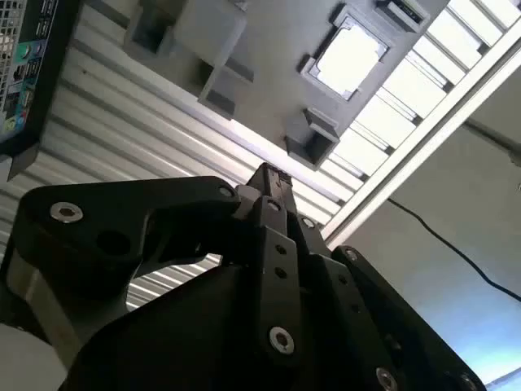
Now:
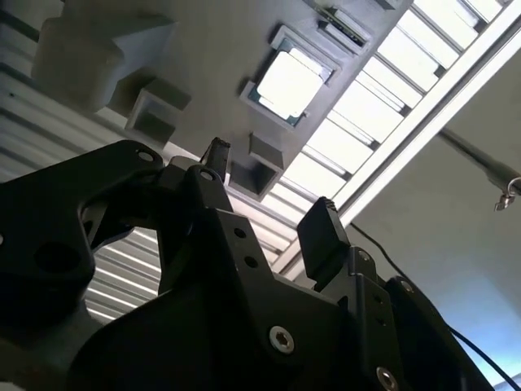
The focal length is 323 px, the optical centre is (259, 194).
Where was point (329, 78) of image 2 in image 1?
[384, 55]
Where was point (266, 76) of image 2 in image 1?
[326, 52]
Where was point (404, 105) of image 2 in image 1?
[448, 82]
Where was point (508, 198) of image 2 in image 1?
out of view
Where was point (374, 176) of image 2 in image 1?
[415, 151]
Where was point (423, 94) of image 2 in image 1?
[466, 71]
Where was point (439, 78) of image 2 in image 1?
[482, 56]
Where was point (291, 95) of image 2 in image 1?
[348, 71]
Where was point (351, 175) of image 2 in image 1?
[393, 149]
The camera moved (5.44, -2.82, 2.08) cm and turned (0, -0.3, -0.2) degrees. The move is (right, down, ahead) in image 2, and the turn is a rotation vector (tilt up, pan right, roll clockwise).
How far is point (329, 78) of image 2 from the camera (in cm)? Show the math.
In image 1: (384, 55)
Lens distortion: small
Corrected for the turn = (384, 55) rotated by (0, 0.3, 0.2) degrees = (386, 55)
Disparity in x = 386 - 329 = 57 px
Pixels from centre = 386 - 259 = 127 px
Depth = (focal length * move right - pixels from centre * move ahead) / disparity = (323 * 5.44 - 127 * 2.08) / 57 = (1757.12 - 264.16) / 57 = 1492.96 / 57 = 26.2 cm
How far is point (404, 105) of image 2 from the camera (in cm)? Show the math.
In image 1: (448, 82)
Lens distortion: small
Corrected for the turn = (448, 82) rotated by (0, 0.3, 0.2) degrees = (451, 82)
Disparity in x = 451 - 404 = 47 px
Pixels from centre = 451 - 259 = 192 px
Depth = (focal length * move right - pixels from centre * move ahead) / disparity = (323 * 5.44 - 192 * 2.08) / 47 = (1757.12 - 399.36) / 47 = 1357.76 / 47 = 28.9 cm
